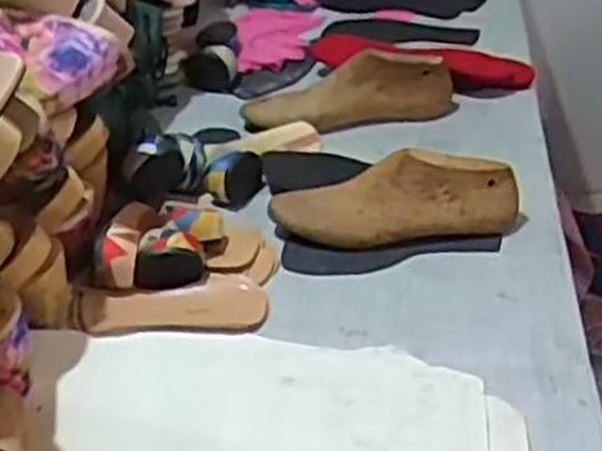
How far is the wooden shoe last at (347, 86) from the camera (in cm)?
103.1
